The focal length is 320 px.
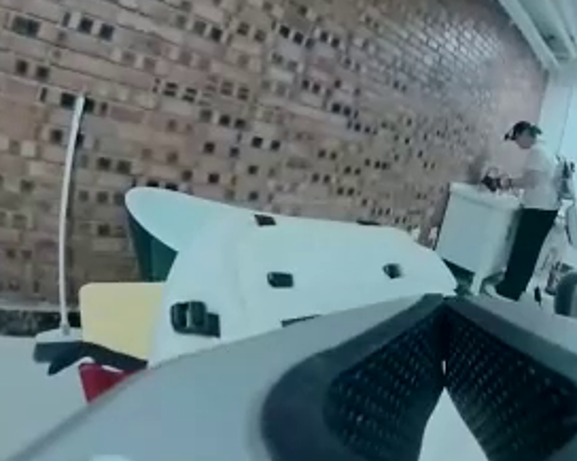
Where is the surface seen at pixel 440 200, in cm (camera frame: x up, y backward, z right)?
(19.2, -226.0, 112.2)

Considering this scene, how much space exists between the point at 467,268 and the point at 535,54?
248.0cm

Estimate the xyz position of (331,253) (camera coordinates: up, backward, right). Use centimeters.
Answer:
(-3.1, -43.1, 5.4)

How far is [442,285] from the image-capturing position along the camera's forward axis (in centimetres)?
43.2

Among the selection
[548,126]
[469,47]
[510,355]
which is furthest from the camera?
[548,126]

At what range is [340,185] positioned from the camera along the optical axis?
1.725m

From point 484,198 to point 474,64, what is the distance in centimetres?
105.9

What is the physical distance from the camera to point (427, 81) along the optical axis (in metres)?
1.720

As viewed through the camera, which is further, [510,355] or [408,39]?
[408,39]

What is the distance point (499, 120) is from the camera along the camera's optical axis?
7.661 ft

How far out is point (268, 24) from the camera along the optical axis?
3.884 ft

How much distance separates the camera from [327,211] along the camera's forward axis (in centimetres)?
175.1

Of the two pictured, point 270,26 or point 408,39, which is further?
point 408,39

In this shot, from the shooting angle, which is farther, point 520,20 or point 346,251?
point 520,20

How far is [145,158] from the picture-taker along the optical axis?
4.035 feet

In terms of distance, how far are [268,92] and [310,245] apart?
3.514 feet

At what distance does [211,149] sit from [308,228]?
0.986m

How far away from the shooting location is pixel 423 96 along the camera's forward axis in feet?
5.761

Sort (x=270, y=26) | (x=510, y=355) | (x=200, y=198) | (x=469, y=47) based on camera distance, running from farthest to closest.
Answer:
(x=469, y=47), (x=200, y=198), (x=270, y=26), (x=510, y=355)

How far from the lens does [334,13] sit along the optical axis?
1270 millimetres

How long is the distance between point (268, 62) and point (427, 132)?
3.911ft

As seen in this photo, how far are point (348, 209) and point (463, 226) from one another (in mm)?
1037

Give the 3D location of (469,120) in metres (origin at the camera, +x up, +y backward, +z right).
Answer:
(0.829, -2.094, 1.358)
